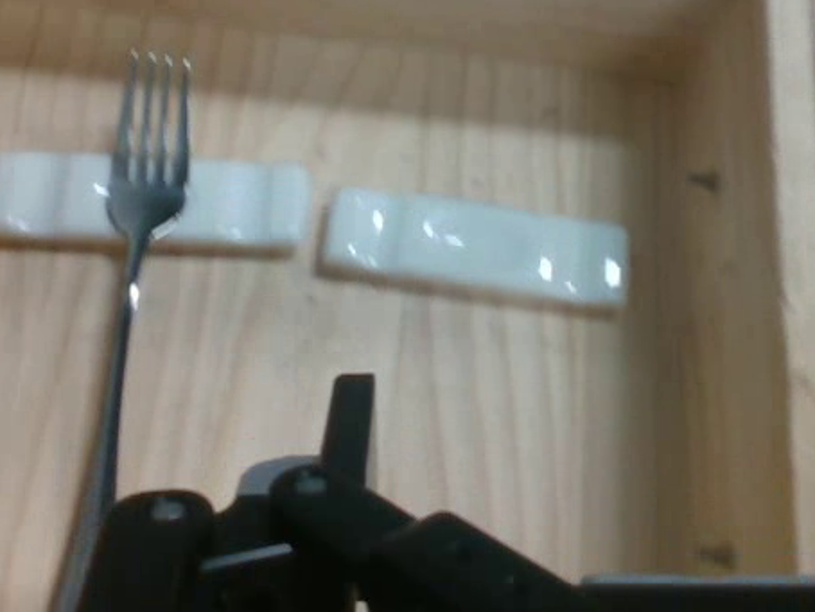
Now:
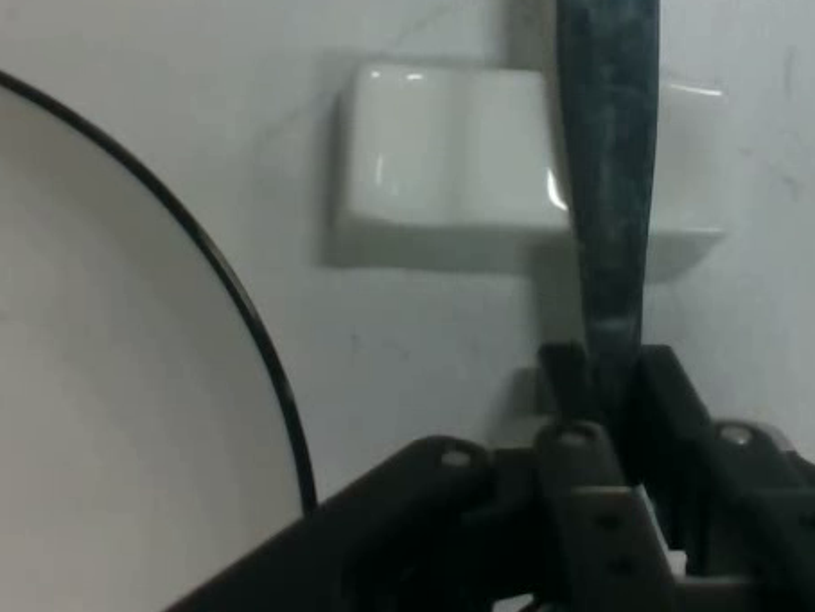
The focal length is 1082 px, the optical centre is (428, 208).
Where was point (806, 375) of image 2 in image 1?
out of view
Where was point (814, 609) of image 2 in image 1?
on the gripper
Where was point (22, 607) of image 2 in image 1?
out of view
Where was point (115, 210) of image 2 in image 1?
out of view
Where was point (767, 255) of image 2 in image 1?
out of view
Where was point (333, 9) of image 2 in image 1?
out of view
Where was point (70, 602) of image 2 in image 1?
out of view
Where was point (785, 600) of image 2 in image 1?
on the gripper
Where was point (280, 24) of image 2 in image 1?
out of view
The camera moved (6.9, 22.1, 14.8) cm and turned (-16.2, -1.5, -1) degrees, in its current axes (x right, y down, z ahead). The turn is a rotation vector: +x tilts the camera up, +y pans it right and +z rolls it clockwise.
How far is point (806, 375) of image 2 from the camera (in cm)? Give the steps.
In image 1: out of view, so can't triangulate
Estimated depth ~ 22.0 cm
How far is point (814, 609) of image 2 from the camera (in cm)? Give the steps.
In image 1: it moves with the camera, so can't triangulate
Estimated depth ~ 9.5 cm
